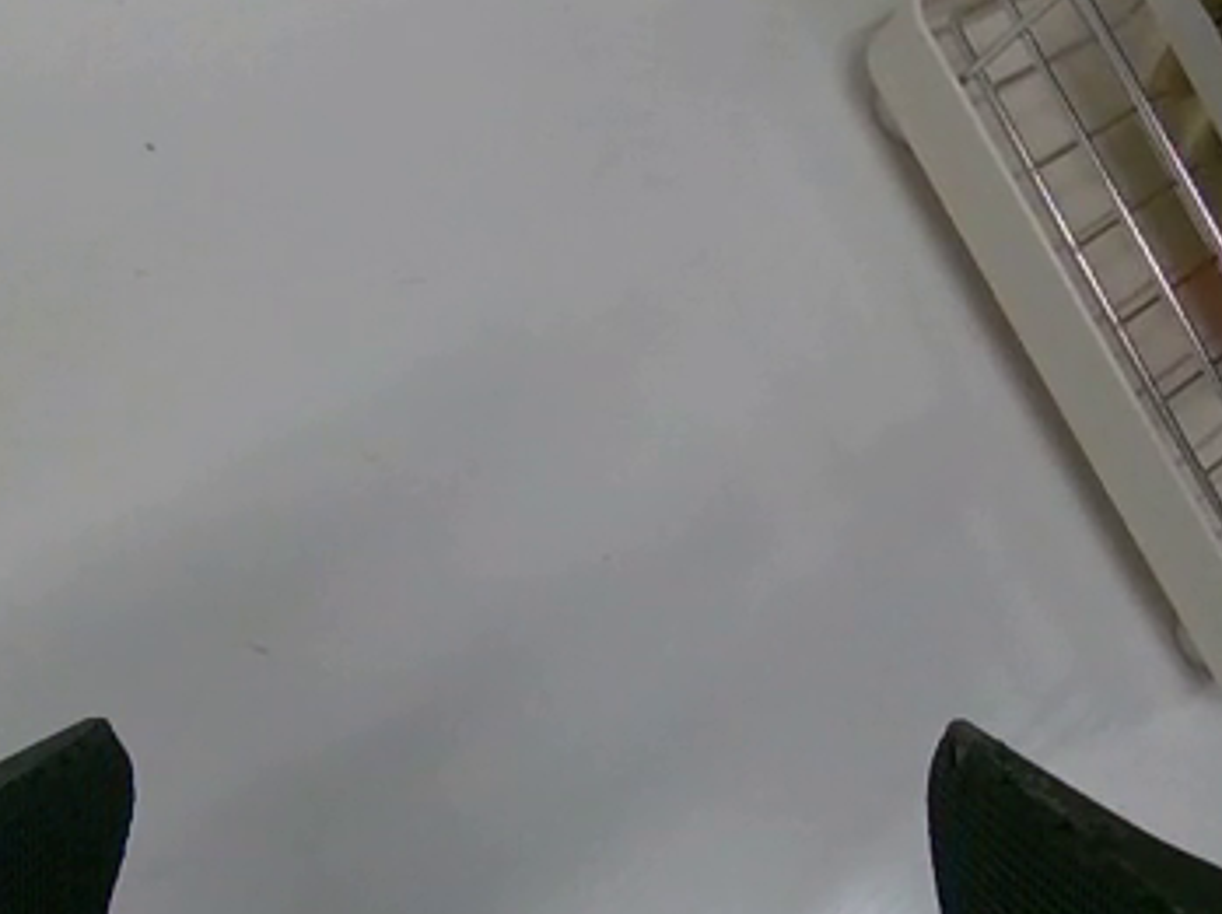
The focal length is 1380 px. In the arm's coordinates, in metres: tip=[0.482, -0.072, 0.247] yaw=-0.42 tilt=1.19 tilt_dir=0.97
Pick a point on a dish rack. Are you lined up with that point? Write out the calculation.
Dish rack: at (1136, 334)
Where the gripper would land if it went straight down: (193, 868)
Offset right in the picture ≈ 0.319 m
Offset up in the picture ≈ 0.200 m
Picture right, in the arm's axes = (cos(yaw), sin(yaw)) = (cos(-0.42), sin(-0.42)) = (0.913, -0.408)
Picture up, in the arm's axes = (-sin(yaw), cos(yaw)) = (0.408, 0.913)
Move = offset right · picture right + offset up · picture up = 0.319 · (0.913, -0.408) + 0.200 · (0.408, 0.913) = (0.373, 0.052) m
Goal = tip + move = (0.482, -0.072) + (0.373, 0.052) = (0.855, -0.020) m
Length of the move = √(0.373² + 0.052²) = 0.377 m
Lined up (within 0.02 m)? 0.377 ≥ 0.02, so no
